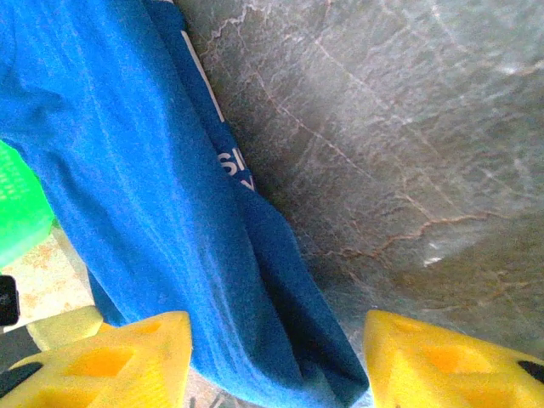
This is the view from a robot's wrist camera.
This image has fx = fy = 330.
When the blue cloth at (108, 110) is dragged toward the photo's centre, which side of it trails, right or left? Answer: Left.
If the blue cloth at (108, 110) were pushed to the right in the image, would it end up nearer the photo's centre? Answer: Yes.
